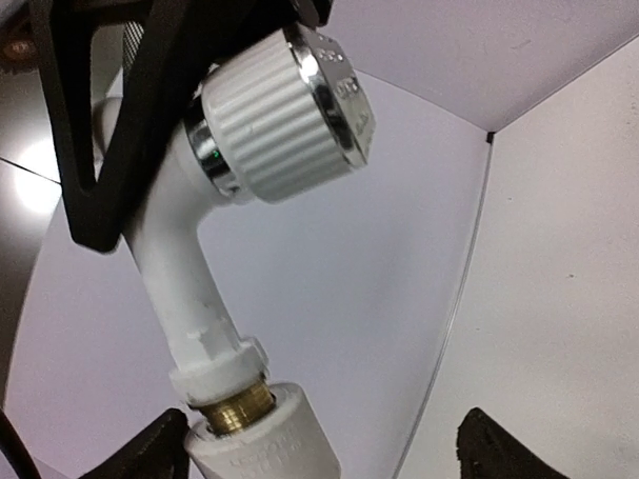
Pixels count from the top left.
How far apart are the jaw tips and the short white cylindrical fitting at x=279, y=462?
The straight-line distance between the gripper tips and the short white cylindrical fitting at x=279, y=462 is 0.9 in.

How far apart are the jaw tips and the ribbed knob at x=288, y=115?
The straight-line distance between the gripper tips and the ribbed knob at x=288, y=115 is 3.2 in.

